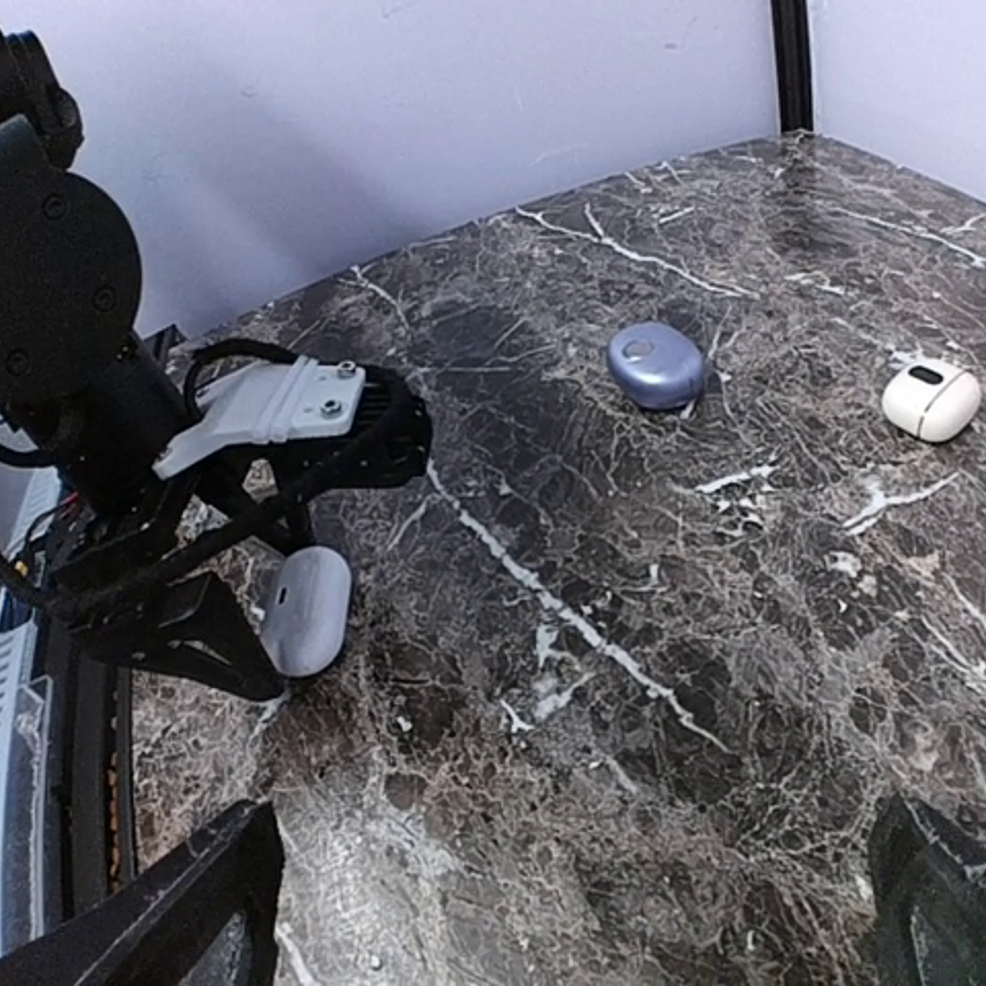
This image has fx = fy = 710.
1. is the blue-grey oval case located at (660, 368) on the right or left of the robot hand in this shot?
right
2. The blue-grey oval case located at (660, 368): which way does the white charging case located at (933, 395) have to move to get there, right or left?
left
